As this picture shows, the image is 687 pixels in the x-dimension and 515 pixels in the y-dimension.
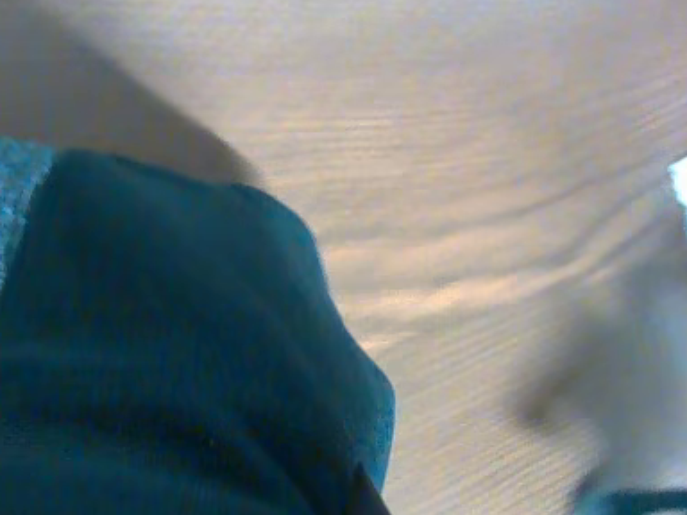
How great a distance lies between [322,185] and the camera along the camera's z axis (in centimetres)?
27.1

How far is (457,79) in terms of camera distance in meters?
0.330

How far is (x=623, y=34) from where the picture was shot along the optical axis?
0.431 meters

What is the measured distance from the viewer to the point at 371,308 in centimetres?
27.8

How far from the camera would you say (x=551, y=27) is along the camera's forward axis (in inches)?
15.14

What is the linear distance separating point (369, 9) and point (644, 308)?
0.883ft

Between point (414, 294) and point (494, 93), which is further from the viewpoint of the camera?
point (494, 93)

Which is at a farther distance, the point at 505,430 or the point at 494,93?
the point at 494,93

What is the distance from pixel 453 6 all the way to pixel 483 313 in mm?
172

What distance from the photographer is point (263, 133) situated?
25.7 cm

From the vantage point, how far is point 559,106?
14.93 inches

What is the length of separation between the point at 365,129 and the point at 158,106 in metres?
0.103

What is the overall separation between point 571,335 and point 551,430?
58 millimetres

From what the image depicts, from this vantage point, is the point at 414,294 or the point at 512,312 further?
the point at 512,312

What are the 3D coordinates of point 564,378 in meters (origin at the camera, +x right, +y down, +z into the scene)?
(0.129, 0.072, 0.351)

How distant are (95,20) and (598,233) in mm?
316

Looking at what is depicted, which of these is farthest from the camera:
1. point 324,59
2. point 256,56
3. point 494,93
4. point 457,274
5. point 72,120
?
point 494,93

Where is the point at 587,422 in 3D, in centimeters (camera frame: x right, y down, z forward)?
(14.6, 10.0, 35.9)

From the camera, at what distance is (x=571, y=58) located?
15.46 inches

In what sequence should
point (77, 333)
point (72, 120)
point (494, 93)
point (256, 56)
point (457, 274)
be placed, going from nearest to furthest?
point (77, 333), point (72, 120), point (256, 56), point (457, 274), point (494, 93)

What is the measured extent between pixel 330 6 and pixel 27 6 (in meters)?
0.138

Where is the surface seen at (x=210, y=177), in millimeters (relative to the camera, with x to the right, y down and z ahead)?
(-56, -33, 240)

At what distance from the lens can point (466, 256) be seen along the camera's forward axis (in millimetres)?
318
